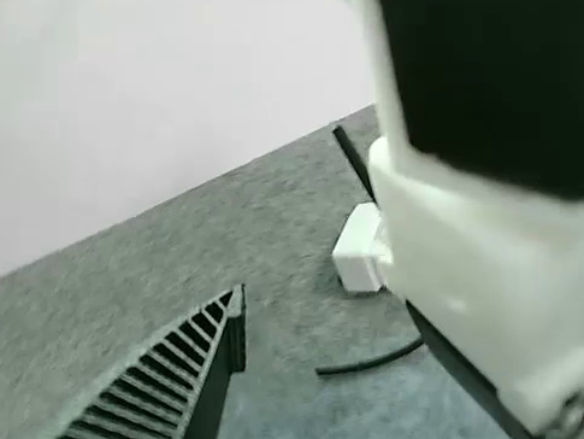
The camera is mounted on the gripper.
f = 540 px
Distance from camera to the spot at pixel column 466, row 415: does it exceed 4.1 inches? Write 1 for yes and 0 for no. 1
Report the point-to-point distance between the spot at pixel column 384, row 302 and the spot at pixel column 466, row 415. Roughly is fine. 3 inches
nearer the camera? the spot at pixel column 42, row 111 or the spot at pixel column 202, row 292 The spot at pixel column 202, row 292
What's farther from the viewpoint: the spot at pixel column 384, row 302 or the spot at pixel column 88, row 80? The spot at pixel column 88, row 80
